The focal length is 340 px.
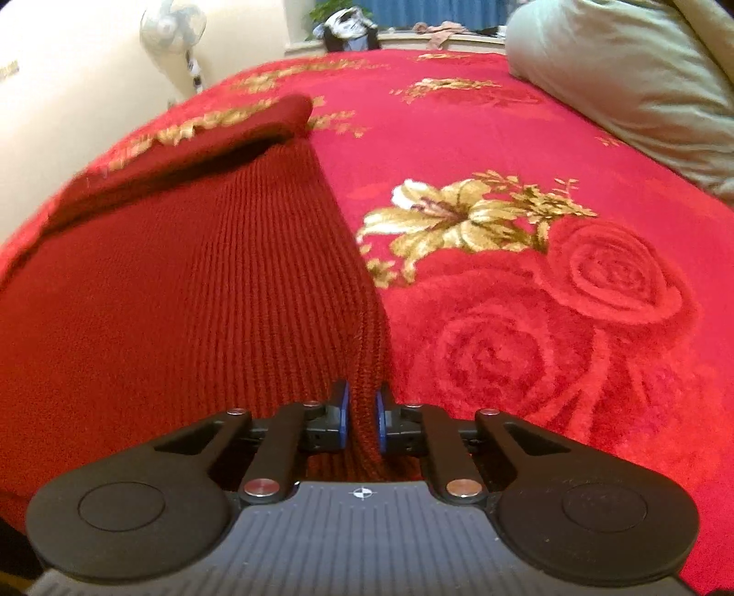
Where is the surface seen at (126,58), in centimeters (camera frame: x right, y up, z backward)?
(-134.1, 141.4, -120.1)

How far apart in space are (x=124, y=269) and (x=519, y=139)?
0.476 meters

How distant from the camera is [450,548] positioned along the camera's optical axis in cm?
4.2

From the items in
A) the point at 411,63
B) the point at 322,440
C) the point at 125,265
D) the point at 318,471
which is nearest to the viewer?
the point at 322,440

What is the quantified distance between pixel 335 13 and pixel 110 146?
1488mm

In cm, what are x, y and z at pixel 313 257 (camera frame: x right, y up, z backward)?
(-2.9, 2.9, -19.8)

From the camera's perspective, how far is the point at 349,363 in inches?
5.85

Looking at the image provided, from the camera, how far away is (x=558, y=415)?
0.147 m

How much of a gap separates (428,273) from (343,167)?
18.1 cm

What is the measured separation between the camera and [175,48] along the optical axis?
136.5 cm

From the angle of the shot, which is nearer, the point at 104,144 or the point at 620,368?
the point at 620,368

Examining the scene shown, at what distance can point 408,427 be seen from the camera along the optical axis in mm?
93

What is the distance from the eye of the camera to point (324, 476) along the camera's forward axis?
119 mm

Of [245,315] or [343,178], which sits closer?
[245,315]

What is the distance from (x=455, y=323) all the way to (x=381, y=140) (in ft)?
0.961

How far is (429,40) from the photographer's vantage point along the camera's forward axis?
1452mm

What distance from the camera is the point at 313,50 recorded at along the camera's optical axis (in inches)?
62.88

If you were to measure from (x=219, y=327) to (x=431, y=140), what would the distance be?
0.338m

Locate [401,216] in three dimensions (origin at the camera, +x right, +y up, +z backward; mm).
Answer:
(30, 72, -264)

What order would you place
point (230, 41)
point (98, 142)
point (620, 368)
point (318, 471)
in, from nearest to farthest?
point (318, 471) < point (620, 368) < point (98, 142) < point (230, 41)

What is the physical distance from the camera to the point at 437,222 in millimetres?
256

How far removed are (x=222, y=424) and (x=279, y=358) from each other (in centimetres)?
7.4
